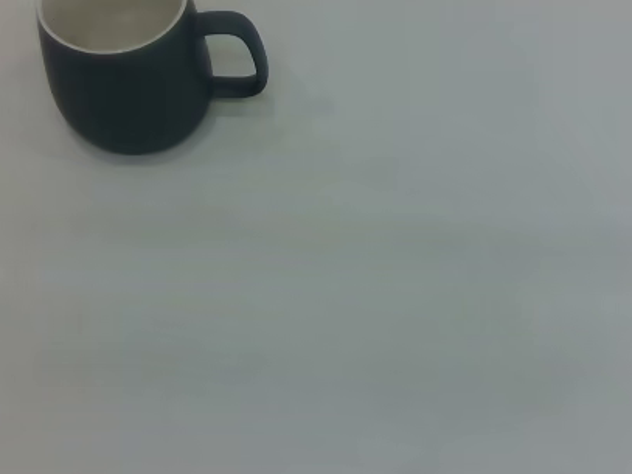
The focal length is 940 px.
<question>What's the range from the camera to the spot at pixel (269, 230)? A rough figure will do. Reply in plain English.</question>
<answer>I'd say 55 cm.</answer>
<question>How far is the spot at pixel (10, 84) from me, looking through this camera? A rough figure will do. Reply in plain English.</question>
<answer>Roughly 61 cm from the viewpoint.</answer>
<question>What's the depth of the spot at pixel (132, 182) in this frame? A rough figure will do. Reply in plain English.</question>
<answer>Roughly 57 cm.</answer>
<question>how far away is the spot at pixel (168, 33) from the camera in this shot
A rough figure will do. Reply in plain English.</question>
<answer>Looks like 51 cm.</answer>
